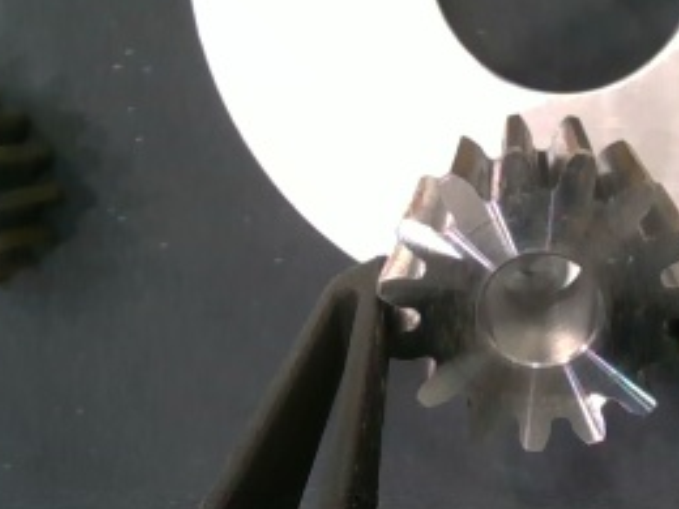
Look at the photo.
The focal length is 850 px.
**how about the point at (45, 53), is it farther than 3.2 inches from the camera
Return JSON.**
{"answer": true}

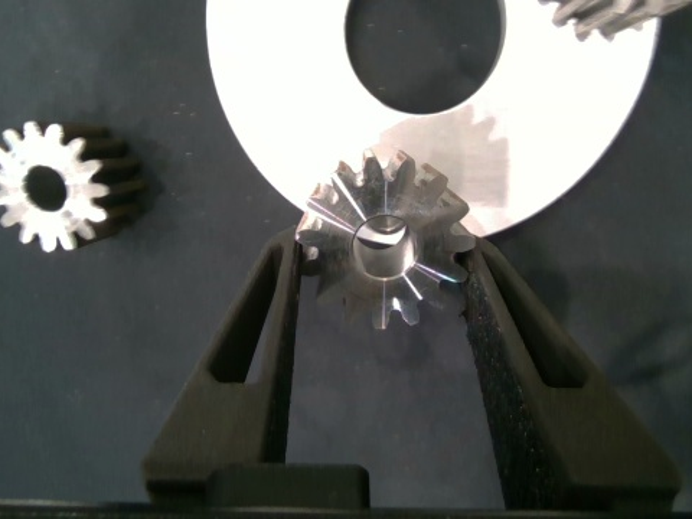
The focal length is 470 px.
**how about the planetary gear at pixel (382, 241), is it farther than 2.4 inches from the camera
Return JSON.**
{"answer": true}

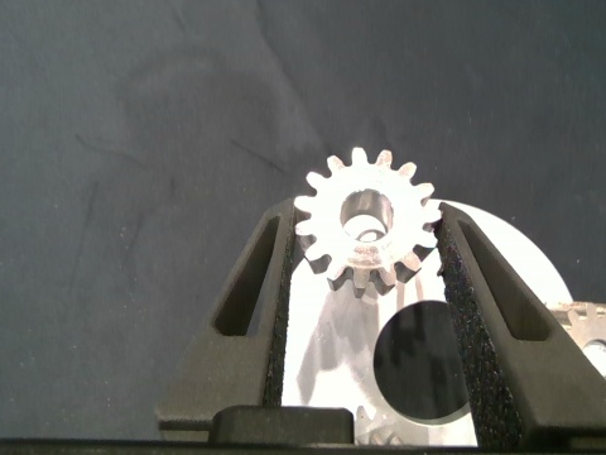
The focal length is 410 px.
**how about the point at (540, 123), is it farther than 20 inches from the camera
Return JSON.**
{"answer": false}

